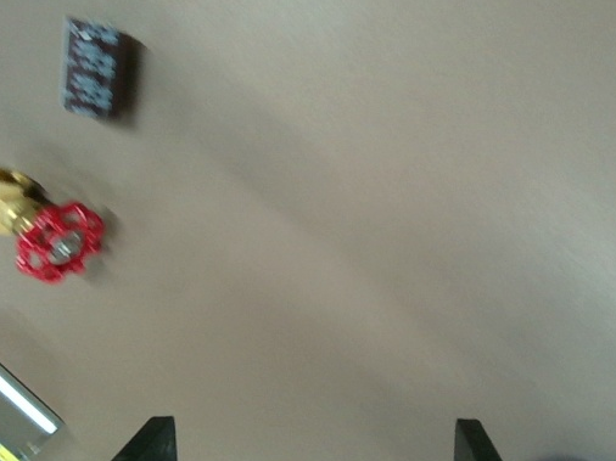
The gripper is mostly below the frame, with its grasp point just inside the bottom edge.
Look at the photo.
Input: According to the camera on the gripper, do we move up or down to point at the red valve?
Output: up
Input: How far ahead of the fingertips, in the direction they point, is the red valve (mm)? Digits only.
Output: 103
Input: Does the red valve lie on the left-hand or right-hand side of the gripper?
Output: left
